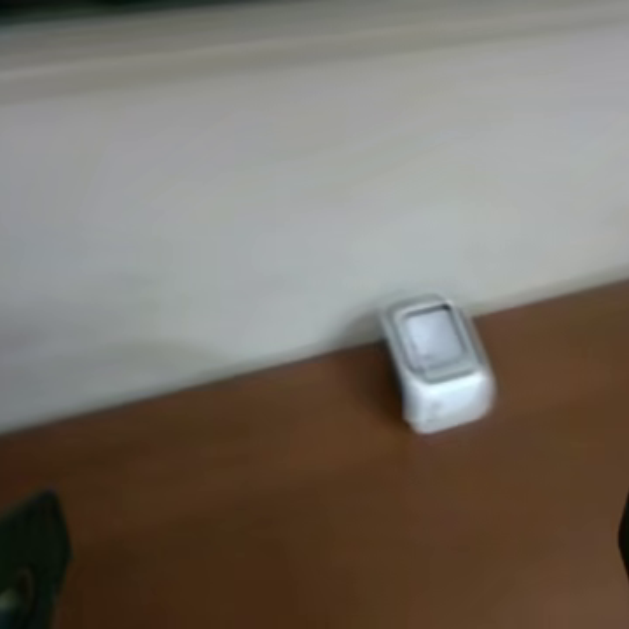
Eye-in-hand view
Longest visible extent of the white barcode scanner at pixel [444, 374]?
5.8 inches
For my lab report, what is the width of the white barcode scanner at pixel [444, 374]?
3.8 inches
